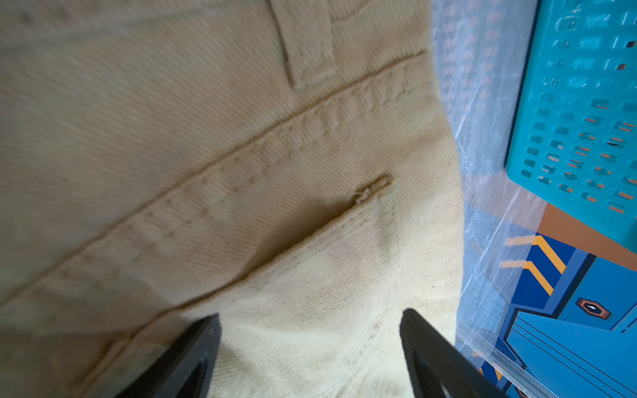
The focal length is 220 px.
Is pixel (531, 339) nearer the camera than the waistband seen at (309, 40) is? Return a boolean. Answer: false
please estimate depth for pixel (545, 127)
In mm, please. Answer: It's roughly 169 mm from the lens.
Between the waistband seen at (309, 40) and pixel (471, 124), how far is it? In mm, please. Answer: Around 139 mm, point to point.
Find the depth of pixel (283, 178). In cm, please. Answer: Around 8.2 cm.
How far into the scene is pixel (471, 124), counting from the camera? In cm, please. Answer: I'd say 15.5 cm.
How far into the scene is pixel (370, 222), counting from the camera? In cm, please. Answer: Somewhere near 10.3 cm.
